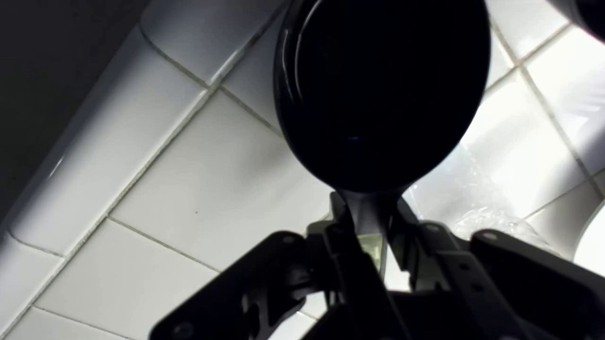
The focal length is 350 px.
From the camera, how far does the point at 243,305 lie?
92 millimetres

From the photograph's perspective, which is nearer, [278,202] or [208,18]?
[208,18]

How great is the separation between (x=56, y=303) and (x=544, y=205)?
1.177 feet

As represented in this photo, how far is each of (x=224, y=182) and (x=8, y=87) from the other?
1164 mm

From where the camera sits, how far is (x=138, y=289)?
0.835ft

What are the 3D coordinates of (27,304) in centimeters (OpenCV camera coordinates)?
(-20.2, 9.6, 25.3)

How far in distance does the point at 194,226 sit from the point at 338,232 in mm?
129

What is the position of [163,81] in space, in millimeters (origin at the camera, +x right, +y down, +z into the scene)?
(-67, -43, 165)

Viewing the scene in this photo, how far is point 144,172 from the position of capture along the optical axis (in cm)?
19.5

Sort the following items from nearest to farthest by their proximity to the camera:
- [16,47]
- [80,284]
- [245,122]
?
1. [245,122]
2. [80,284]
3. [16,47]

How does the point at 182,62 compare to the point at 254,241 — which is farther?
the point at 254,241

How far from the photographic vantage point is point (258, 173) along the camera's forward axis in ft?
0.668

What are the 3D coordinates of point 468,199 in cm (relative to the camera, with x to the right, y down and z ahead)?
(10.9, 1.8, 23.2)

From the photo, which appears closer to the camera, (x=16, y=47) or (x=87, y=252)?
(x=87, y=252)

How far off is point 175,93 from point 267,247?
0.097 m

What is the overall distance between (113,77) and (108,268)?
0.462 feet

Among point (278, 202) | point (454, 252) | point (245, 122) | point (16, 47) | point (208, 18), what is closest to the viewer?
point (454, 252)

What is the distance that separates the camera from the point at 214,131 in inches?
7.26

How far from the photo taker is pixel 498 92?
0.613 ft

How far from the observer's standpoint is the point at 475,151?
0.686 feet

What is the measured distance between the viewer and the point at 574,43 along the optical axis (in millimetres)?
174

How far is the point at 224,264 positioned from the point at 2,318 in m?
0.174

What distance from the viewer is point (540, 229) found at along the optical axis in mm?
254
